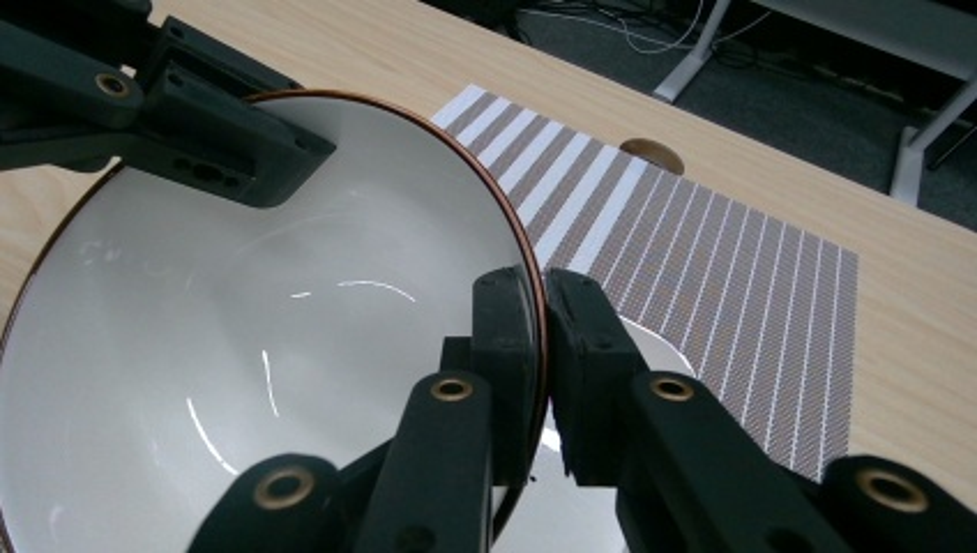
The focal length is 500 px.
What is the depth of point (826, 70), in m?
1.857
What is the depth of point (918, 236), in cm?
35.2
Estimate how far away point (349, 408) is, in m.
0.135
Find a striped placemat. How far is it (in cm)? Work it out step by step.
Position in the image: (717, 275)
Edge pixels: (506, 100), (849, 386)
Size in pixels = √((849 − 506)² + (386 − 100)²) = 447 px
True size ≈ 28.9 cm
Depth = focal length × true size / size in pixels = 500 × 28.9 / 447 = 32.3 cm
